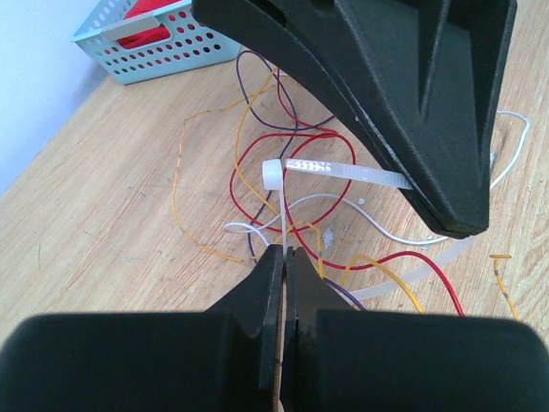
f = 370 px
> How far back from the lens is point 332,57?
0.104 meters.
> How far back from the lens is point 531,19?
0.290 meters.
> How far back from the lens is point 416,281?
0.216 meters.
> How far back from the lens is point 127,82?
0.515 meters.
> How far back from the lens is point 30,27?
0.523 meters.
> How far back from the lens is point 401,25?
0.102 meters.
